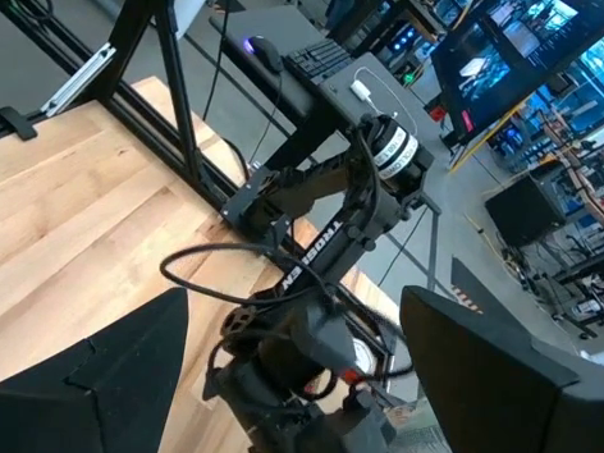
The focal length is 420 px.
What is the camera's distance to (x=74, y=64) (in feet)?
2.293

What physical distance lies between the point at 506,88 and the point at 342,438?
0.915m

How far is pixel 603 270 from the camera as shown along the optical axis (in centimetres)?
449.2

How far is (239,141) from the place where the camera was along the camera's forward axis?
2417 millimetres

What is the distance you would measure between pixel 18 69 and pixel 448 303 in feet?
6.916

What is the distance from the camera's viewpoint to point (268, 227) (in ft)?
2.488

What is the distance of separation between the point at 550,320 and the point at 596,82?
289.6 centimetres

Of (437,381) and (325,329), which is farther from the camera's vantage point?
(325,329)

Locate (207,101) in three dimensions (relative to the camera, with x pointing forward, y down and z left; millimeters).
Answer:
(2350, -719, 546)

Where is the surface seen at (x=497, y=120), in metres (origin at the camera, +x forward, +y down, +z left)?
(0.974, -0.237, -0.434)

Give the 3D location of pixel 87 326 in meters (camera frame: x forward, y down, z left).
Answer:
(0.487, 0.125, 0.266)

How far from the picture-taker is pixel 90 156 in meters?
0.631

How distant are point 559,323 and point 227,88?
12.908ft

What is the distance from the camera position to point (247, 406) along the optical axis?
1.167 feet

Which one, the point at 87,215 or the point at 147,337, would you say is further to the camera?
the point at 87,215

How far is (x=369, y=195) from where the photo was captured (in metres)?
0.425

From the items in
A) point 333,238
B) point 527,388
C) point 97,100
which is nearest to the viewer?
point 527,388

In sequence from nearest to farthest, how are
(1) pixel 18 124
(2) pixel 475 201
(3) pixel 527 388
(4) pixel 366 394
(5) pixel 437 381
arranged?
(3) pixel 527 388
(5) pixel 437 381
(4) pixel 366 394
(1) pixel 18 124
(2) pixel 475 201

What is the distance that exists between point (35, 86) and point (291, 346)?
1.875m

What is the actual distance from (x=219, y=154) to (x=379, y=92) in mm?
650

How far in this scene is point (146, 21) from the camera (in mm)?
614

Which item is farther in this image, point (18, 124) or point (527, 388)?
point (18, 124)

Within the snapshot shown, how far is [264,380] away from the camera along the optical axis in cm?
36.8
